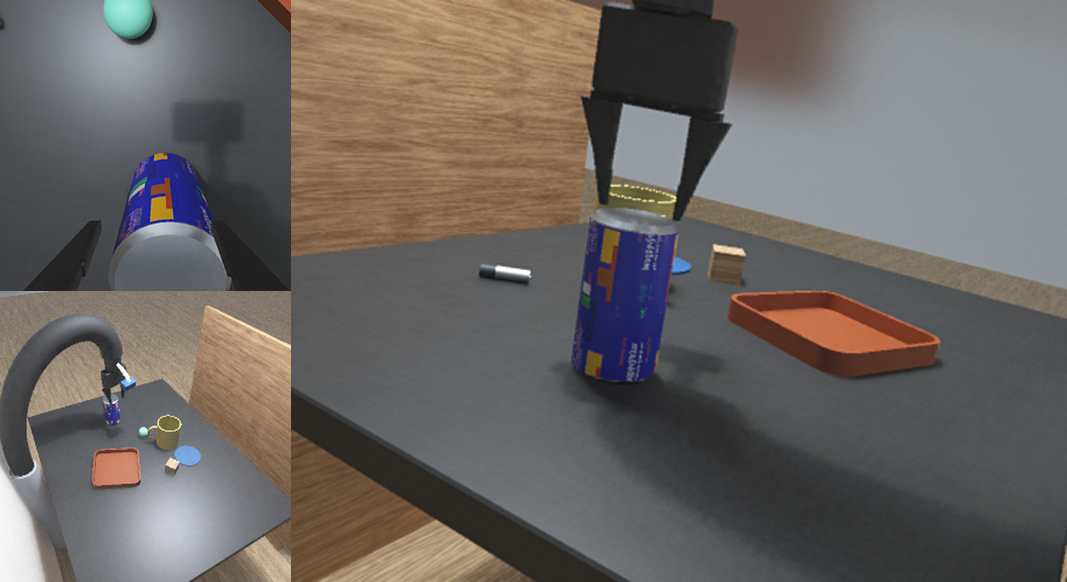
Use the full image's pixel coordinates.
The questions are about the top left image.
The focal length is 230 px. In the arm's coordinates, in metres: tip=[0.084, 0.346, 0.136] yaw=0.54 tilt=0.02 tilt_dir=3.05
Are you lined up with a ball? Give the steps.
Ball: pixel (128, 11)
Spot straight below the gripper: (158, 151)
Gap right in the image: about -0.022 m
Gap up in the image: about 0.121 m
Image right, in the arm's axes = (cos(yaw), sin(yaw)) = (cos(0.54), sin(0.54)) = (0.858, 0.514)
Image up, in the arm's axes = (-sin(yaw), cos(yaw)) = (-0.514, 0.858)
Move = gap right * image right + gap up * image up = -0.022 * (0.858, 0.514) + 0.121 * (-0.514, 0.858) = (-0.081, 0.093) m
New position = tip + move = (0.084, 0.346) + (-0.081, 0.093) = (0.003, 0.439) m
Length of the move = sqrt((-0.081)^2 + 0.093^2) = 0.123 m
Lined up (within 0.02 m)? 0.123 >= 0.02, so no
